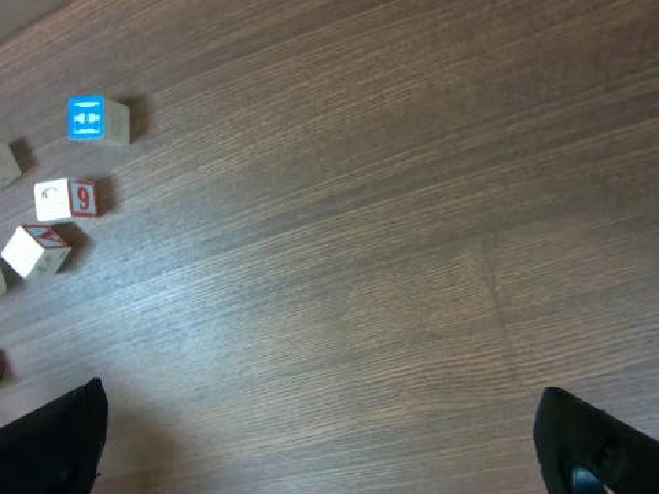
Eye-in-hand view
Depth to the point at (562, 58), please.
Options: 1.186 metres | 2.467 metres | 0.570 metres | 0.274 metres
0.274 metres
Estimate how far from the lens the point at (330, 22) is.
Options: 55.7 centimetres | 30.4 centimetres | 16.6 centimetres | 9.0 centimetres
30.4 centimetres
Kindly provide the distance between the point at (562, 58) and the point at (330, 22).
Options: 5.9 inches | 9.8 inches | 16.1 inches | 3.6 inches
5.9 inches
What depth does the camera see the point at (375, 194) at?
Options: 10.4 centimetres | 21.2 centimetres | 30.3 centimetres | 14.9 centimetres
30.3 centimetres
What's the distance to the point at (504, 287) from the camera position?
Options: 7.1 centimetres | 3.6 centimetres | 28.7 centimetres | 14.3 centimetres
28.7 centimetres
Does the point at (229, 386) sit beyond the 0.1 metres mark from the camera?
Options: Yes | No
Yes
